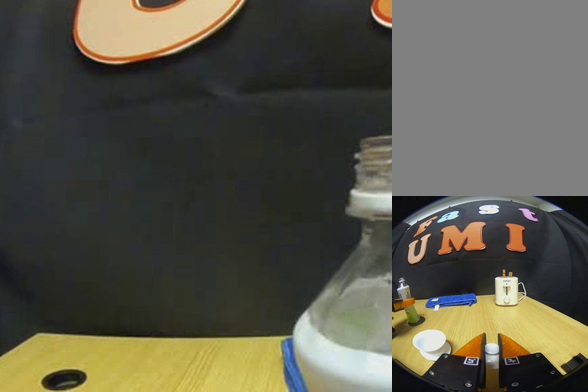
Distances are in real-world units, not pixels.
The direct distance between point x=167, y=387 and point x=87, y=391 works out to 9.4 centimeters.
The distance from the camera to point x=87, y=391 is 41.6 centimeters.
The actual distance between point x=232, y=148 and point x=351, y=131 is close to 14.4 centimeters.
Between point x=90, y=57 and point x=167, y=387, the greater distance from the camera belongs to point x=90, y=57.
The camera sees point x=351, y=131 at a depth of 47.7 centimeters.
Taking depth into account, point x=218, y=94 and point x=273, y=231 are 20.1 centimeters apart.
